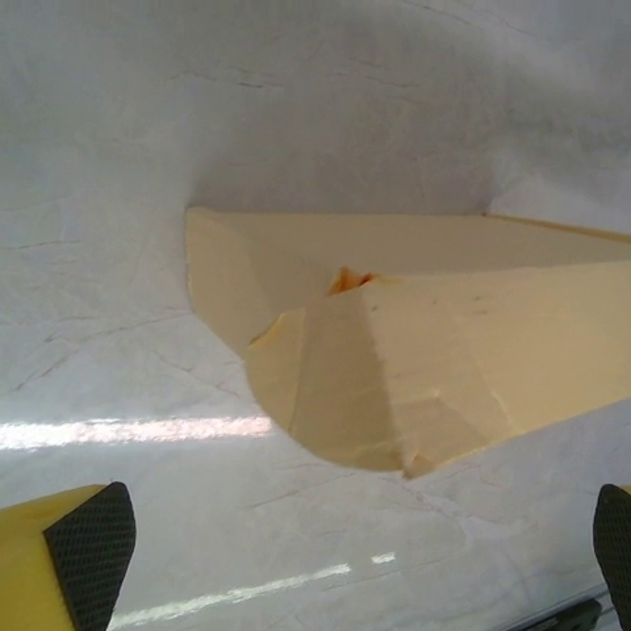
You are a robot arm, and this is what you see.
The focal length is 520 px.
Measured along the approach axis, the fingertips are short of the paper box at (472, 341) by 0.036 m.
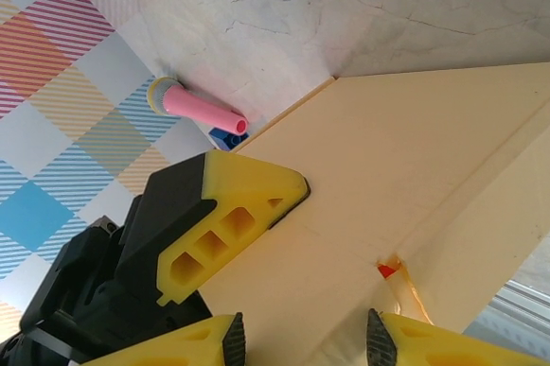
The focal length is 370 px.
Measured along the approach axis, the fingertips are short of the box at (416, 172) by 0.047 m.
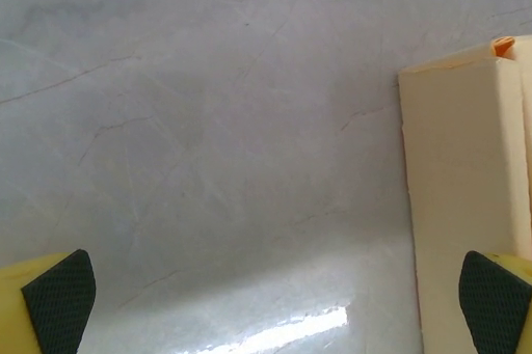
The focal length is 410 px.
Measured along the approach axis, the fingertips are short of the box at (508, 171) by 0.006 m.
